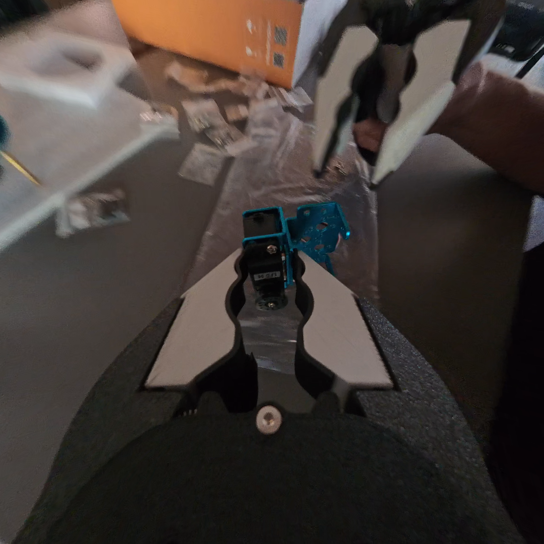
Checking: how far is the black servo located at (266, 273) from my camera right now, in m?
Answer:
Looks like 0.130 m.
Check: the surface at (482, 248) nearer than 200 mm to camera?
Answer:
No
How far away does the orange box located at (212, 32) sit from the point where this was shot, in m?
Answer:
0.316 m or so.
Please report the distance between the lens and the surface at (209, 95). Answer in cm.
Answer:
It's about 32.0 cm away.
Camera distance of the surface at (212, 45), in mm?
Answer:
Maybe 329 mm.
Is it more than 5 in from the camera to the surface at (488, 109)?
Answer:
Yes
